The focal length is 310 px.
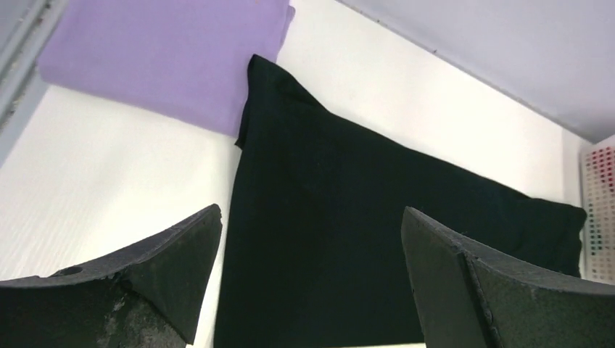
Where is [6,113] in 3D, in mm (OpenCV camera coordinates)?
(-334, -69, 338)

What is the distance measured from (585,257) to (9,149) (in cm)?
91.2

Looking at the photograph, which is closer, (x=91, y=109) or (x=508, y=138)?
(x=91, y=109)

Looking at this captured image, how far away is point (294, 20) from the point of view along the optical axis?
1.562ft

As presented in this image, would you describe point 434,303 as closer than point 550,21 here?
Yes

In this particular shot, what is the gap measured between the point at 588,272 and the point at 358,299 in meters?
0.49

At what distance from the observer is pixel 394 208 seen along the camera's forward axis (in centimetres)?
46.9

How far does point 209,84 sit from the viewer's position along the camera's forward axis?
389 mm

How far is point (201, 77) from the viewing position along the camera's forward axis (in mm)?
387

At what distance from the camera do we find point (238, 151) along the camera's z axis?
1.342 feet

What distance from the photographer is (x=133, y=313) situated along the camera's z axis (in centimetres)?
7.6

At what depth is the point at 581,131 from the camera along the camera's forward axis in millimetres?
661

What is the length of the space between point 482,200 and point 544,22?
287 mm

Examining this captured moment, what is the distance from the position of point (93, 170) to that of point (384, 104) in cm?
40.9

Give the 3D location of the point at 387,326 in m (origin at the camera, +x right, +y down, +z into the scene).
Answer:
(0.104, 0.209, 0.435)

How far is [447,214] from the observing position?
1.643ft

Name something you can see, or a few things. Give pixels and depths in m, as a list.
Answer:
- folded lavender t-shirt [167, 58]: 0.377 m

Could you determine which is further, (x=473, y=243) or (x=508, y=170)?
(x=508, y=170)
